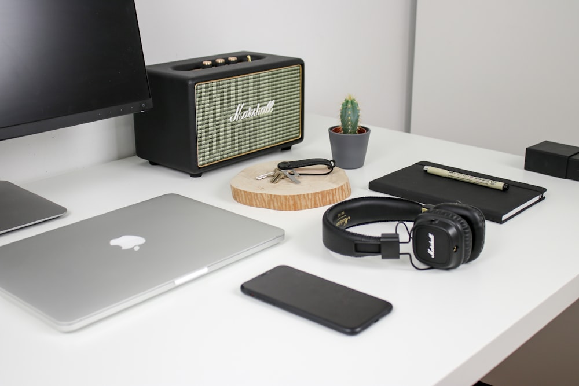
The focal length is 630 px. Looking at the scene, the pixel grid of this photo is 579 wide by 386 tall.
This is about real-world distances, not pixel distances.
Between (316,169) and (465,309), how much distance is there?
48 cm

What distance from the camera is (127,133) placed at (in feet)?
4.49

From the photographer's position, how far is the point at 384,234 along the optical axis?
0.83 meters

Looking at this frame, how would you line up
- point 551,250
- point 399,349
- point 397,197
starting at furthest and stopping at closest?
point 397,197 > point 551,250 > point 399,349

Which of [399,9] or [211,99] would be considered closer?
[211,99]

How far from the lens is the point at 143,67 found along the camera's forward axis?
3.67ft

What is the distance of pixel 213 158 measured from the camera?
1.21 metres

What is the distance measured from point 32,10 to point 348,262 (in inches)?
24.1

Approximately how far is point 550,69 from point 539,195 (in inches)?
36.2

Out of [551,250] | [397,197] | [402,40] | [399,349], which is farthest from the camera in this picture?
[402,40]

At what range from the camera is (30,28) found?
97 centimetres

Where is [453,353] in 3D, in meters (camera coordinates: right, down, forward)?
(0.17, 0.17, 0.66)

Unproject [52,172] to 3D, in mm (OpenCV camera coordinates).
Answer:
(-470, -40, 1250)

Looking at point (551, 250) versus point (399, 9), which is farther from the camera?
point (399, 9)

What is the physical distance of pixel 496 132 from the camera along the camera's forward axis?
201cm

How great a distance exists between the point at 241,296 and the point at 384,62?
4.88ft

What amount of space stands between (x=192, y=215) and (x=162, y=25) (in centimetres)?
58

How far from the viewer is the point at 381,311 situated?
2.38ft

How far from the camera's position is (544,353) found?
4.56 feet

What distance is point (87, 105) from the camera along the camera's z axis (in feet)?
3.42

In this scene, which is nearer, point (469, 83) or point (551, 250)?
point (551, 250)

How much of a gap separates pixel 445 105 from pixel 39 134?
136 cm

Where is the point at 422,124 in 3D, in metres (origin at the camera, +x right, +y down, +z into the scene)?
(0.46, -0.24, 2.19)
